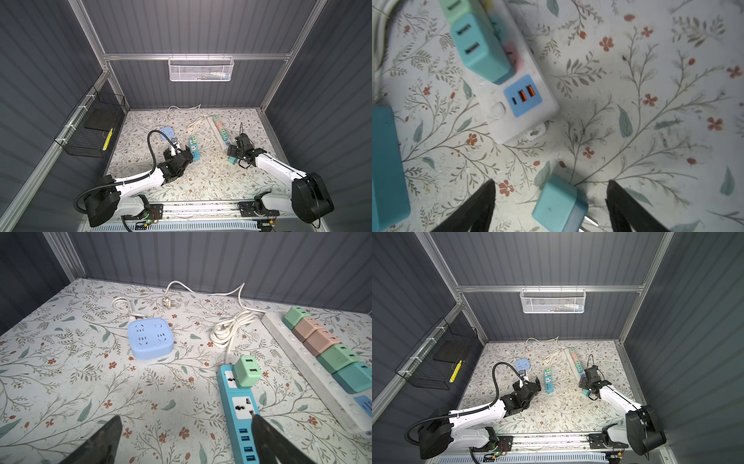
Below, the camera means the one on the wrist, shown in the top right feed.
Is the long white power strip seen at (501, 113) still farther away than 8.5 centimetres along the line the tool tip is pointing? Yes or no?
no
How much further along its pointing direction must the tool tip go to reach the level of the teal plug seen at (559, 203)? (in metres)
approximately 0.013 metres
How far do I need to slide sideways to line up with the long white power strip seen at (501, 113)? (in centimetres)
left: 5.2 centimetres
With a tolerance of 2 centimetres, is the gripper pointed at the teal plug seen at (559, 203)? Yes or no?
no
